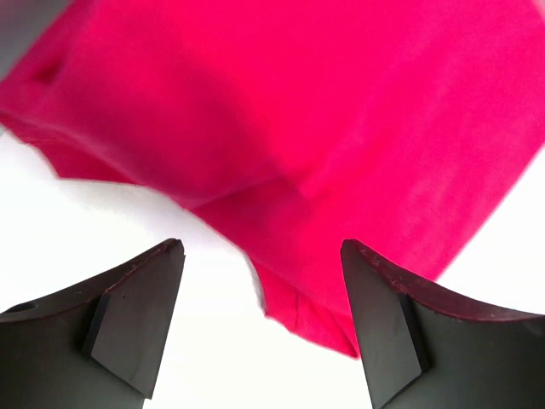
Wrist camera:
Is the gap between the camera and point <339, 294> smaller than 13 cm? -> Nope.
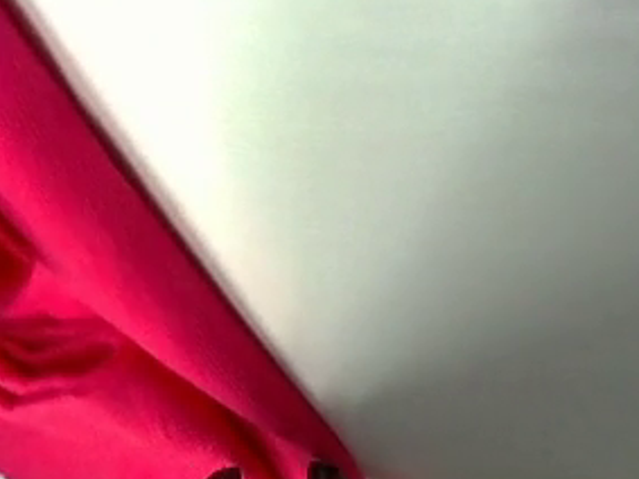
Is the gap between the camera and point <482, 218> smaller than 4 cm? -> Nope.
